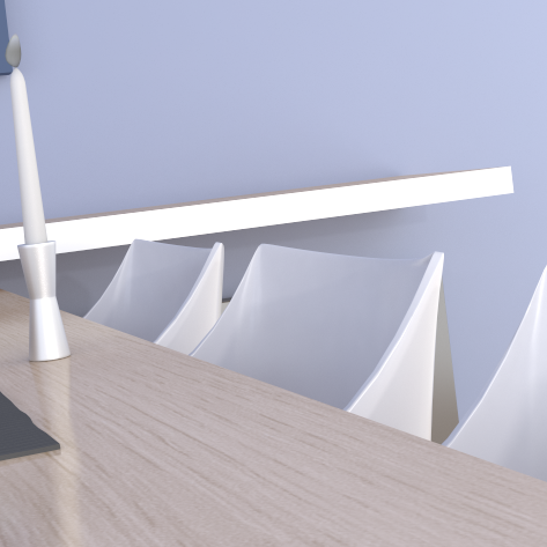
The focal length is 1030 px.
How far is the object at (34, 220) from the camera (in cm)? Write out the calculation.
Endpoints: (17, 36), (50, 359)
Actual size ≈ 34.7 cm
Size in pixels = √((50 - 17)² + (359 - 36)²) = 325 px
Depth = focal length · actual size / size in pixels = 1030 · 34.7 / 325 = 110.0 cm
